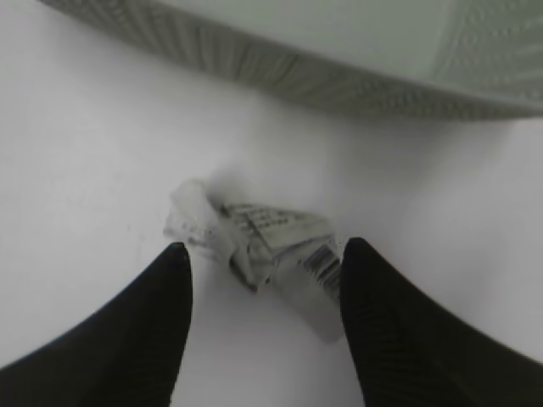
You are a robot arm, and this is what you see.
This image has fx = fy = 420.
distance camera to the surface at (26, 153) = 0.157 meters
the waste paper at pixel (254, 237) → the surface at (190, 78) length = 0.067 meters
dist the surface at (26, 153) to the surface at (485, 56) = 0.178 meters
